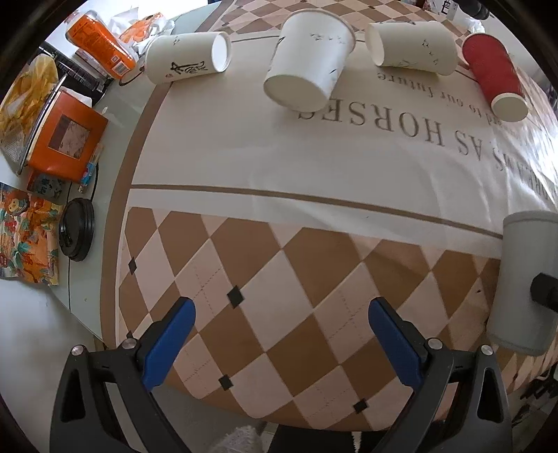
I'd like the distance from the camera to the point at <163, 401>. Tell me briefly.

Estimated at 6.5 inches.

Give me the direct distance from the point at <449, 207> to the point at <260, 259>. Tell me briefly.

My estimate is 6.6 inches.

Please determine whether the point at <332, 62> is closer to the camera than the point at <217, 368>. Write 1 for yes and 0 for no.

1

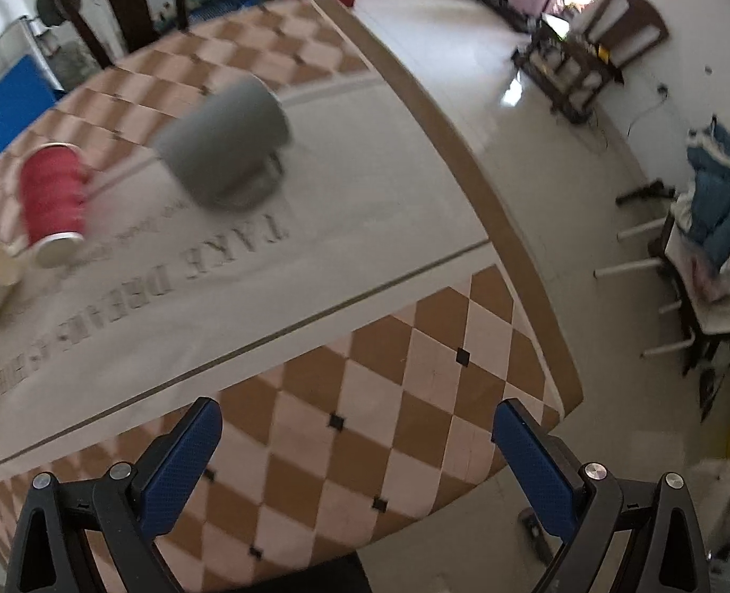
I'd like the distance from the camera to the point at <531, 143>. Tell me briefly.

Estimated at 51.2 inches.

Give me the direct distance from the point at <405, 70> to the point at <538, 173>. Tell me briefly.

My estimate is 47.1 inches.

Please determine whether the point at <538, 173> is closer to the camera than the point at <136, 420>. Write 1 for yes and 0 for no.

0

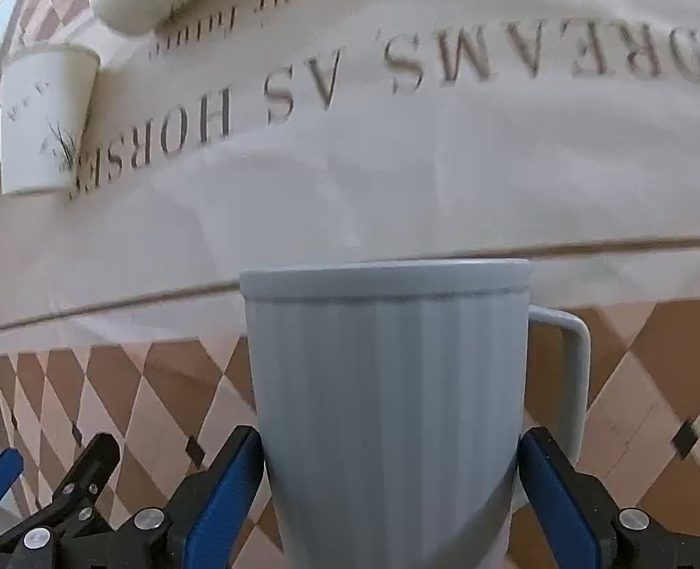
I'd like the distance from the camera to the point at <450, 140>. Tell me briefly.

Estimated at 6.5 inches.

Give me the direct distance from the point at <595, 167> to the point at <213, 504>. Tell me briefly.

My estimate is 6.8 inches.

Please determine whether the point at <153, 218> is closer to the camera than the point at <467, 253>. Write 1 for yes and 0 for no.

0

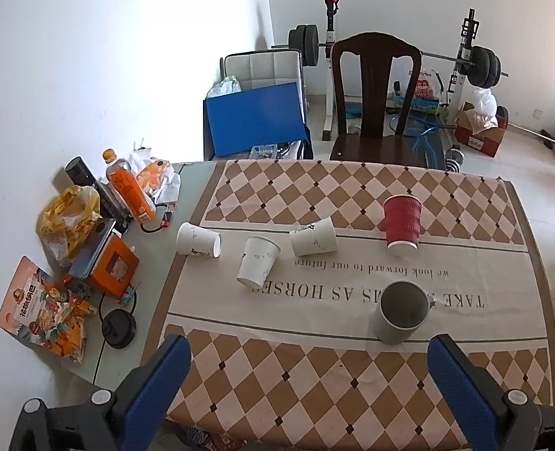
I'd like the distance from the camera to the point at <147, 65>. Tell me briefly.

Estimated at 31.5 inches.

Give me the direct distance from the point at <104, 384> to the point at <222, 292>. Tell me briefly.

My estimate is 14.1 inches.

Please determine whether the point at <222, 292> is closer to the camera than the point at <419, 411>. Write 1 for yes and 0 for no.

0

